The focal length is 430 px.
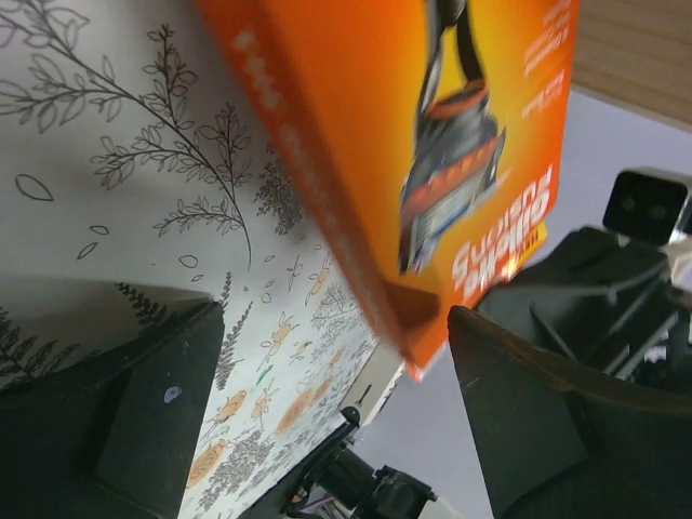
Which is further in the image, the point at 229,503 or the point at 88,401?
the point at 229,503

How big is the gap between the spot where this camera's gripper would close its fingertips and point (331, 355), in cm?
18.3

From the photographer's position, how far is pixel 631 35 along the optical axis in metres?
0.301

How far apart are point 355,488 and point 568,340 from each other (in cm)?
42.4

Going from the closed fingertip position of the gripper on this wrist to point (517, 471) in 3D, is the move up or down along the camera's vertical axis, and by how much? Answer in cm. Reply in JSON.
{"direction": "down", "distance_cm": 2.8}

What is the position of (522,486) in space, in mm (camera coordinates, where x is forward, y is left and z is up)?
(90, -40, -48)

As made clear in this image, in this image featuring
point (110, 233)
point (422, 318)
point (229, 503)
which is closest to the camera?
point (110, 233)

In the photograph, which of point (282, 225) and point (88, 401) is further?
point (282, 225)

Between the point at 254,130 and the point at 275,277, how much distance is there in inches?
2.87

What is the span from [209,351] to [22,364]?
0.170 feet

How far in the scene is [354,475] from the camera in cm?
55.9

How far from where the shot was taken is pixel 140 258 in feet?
0.362

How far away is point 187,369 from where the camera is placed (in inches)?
4.66

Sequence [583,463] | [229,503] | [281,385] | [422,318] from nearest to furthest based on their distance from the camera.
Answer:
1. [583,463]
2. [422,318]
3. [281,385]
4. [229,503]

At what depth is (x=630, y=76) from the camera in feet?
1.000

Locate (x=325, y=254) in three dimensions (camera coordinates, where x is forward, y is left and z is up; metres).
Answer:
(0.213, 0.006, 0.004)

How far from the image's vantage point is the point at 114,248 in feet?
0.332

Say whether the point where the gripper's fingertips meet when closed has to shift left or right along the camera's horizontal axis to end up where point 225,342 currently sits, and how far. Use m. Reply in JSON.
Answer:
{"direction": "left", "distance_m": 0.044}

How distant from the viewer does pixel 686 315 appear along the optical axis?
222 millimetres

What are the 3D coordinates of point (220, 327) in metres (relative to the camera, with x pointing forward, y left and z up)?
(0.152, 0.042, -0.023)

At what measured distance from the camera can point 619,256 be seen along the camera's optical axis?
0.759 feet

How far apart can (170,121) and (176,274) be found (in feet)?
0.155

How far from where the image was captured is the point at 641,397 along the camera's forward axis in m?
0.071

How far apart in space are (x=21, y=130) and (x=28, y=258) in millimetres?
27

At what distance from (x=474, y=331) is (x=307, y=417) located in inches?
10.92

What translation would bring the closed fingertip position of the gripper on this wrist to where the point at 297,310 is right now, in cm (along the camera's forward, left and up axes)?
(7.1, 1.9, -0.7)

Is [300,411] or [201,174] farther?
[300,411]
